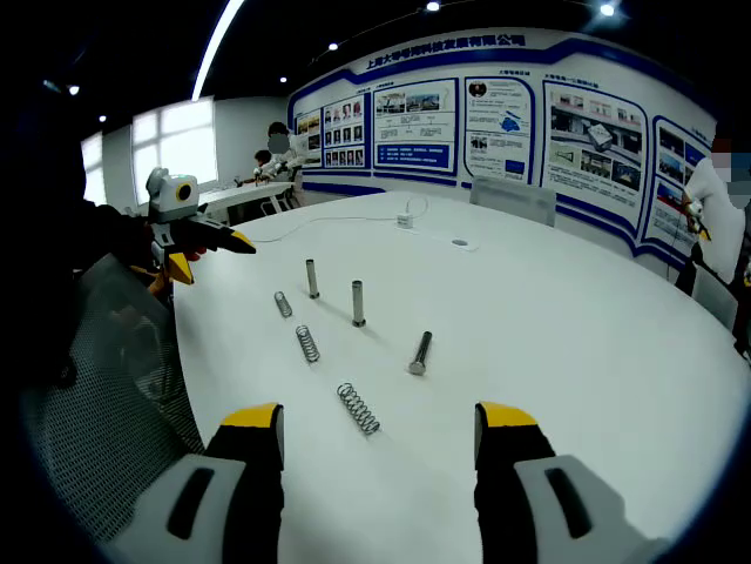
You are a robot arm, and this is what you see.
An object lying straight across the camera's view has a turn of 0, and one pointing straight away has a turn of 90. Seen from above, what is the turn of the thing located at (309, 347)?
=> 60°.
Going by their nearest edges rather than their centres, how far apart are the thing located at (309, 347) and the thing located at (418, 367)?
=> 9.4 cm.
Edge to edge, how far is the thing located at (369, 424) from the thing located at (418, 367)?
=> 6.0 cm.
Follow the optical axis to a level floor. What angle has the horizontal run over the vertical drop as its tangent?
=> 61°.
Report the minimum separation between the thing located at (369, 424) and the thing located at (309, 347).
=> 4.5 cm.
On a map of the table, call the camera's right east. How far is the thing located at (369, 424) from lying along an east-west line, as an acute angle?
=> 58°.
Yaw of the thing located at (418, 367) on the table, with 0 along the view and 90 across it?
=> 17°.
